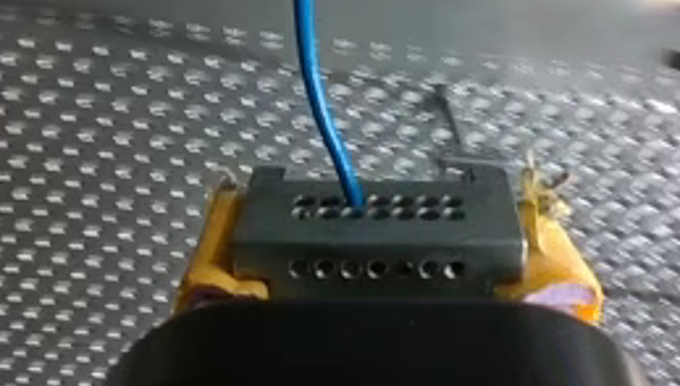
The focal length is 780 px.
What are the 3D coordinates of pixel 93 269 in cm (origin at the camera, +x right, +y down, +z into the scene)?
(-15.1, 4.7, 49.2)

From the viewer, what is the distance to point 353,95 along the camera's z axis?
17.39 inches

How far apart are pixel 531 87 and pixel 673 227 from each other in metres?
0.126

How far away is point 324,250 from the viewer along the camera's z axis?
0.116 m

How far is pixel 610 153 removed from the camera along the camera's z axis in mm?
449

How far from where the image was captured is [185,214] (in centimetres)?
47.5

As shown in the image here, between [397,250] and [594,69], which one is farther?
[594,69]

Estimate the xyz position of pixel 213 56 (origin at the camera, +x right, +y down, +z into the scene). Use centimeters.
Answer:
(-7.0, -7.6, 43.6)

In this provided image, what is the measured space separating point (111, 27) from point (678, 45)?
310mm

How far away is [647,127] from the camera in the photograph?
1.450 feet

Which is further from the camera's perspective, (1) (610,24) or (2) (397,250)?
(1) (610,24)

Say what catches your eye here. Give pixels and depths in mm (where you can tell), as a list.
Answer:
- dark grey rectangular connector (374,240): 115 mm
- thin blue cable (311,32)
- perforated metal table (19,122): 456 mm

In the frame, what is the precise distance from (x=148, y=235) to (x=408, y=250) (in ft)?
1.273

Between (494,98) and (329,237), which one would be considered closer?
(329,237)

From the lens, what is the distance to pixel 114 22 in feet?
1.413

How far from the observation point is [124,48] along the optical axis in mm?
436

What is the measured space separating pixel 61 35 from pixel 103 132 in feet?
0.190

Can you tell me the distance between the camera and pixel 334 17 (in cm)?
42.5
